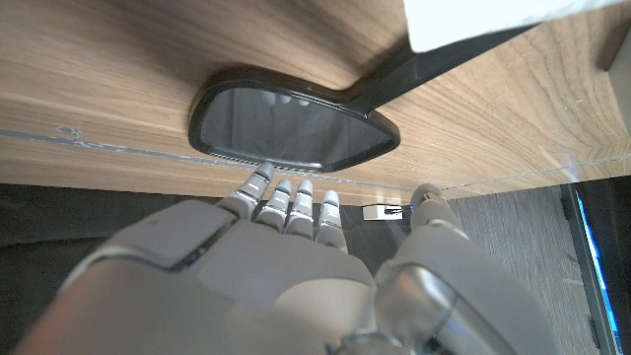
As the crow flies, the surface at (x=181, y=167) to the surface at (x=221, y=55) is 23.0 centimetres.
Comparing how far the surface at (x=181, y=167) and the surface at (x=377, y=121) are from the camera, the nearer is the surface at (x=377, y=121).
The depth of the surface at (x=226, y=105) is 15.4 centimetres.
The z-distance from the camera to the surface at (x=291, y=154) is 25.5 centimetres.
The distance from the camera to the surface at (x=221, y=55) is 11.8 centimetres.
